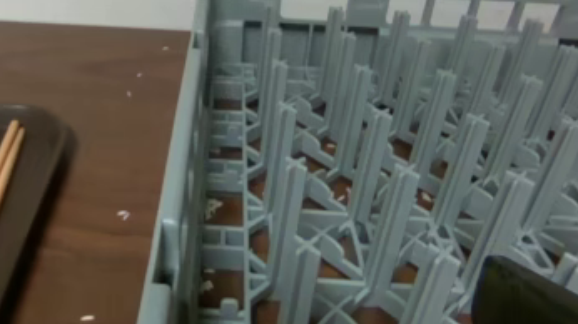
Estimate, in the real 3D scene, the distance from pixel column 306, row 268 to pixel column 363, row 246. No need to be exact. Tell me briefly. Just about 112 millimetres.
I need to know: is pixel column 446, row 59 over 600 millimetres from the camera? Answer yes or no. No.
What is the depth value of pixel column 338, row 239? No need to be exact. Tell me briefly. About 339 millimetres from the camera.
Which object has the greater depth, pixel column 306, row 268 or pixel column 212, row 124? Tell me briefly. Pixel column 212, row 124 lies farther out.
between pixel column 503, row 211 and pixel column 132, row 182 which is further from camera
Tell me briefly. Pixel column 132, row 182.
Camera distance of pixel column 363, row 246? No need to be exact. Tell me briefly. That's 332 millimetres.
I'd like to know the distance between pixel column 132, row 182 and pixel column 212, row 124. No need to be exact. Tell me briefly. My estimate is 80 millimetres.
